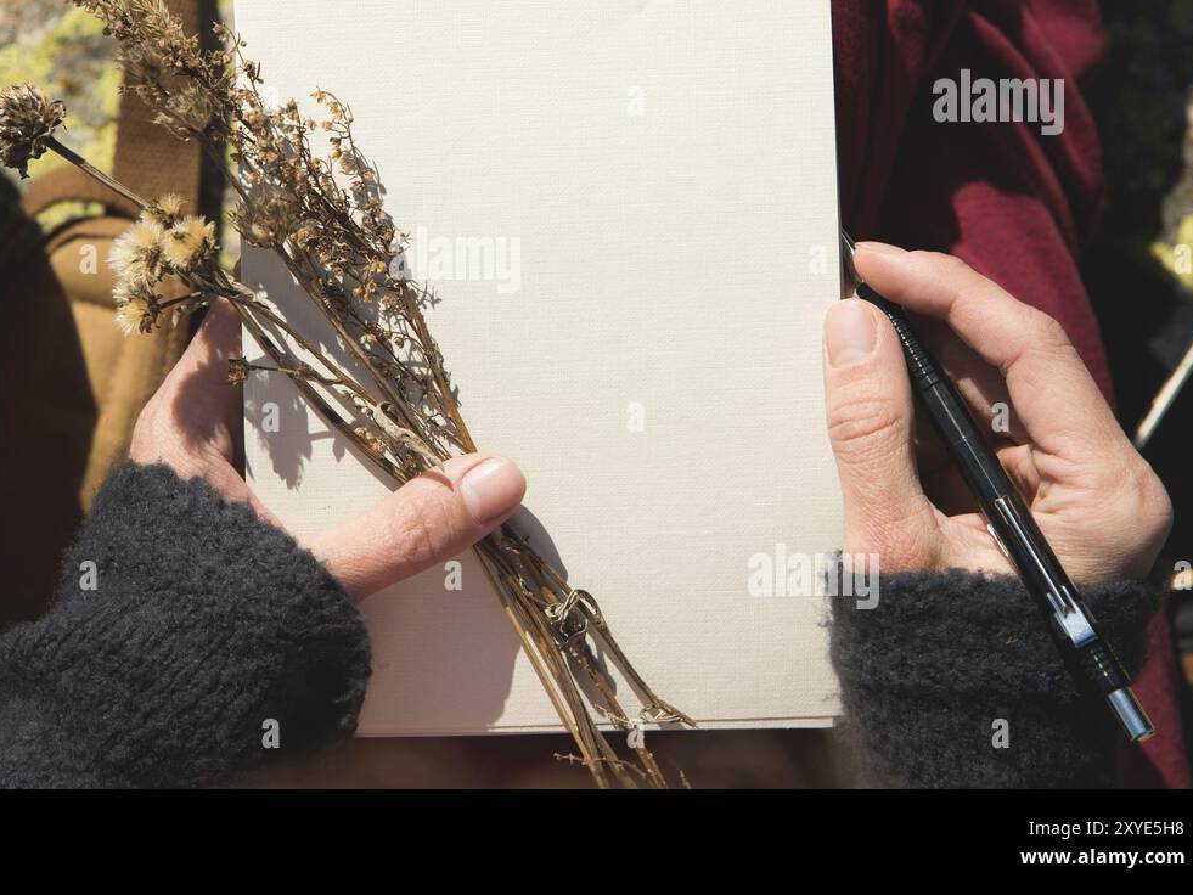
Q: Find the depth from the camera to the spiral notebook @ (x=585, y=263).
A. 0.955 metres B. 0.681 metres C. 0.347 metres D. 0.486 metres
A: C
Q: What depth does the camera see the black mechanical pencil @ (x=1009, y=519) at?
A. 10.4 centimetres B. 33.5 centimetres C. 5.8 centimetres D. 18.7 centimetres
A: B
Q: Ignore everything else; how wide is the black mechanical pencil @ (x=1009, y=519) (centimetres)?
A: 1.0 centimetres.
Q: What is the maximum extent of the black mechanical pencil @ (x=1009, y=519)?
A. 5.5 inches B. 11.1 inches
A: A
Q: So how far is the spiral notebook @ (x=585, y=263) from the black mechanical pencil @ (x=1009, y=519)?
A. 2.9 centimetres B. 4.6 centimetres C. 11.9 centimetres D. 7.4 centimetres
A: C
